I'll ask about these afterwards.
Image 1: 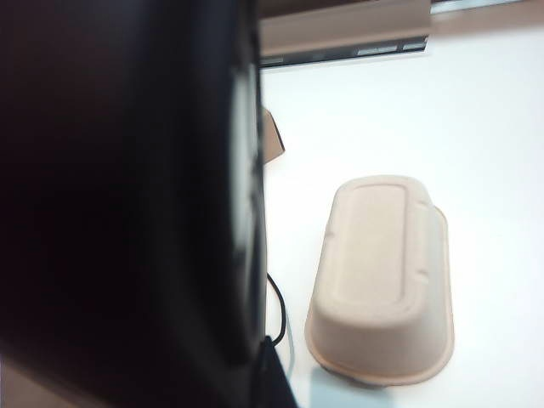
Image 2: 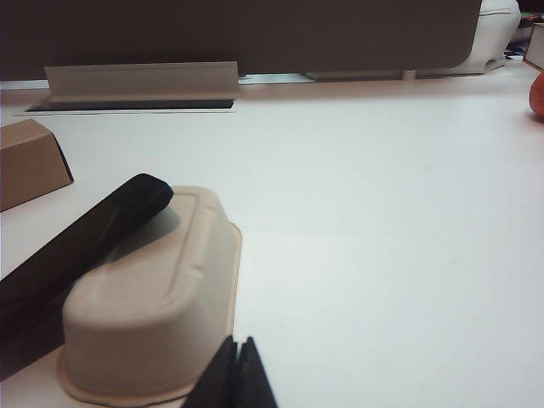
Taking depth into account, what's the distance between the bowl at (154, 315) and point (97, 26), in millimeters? 685
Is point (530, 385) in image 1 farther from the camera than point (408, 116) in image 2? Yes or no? No.
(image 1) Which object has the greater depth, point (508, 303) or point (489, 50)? point (489, 50)
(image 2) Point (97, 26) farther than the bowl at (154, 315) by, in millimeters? 501
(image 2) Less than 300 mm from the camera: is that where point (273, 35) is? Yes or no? No.
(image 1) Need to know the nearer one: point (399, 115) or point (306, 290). point (306, 290)
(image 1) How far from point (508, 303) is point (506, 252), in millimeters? 50
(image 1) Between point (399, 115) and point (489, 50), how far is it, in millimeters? 185
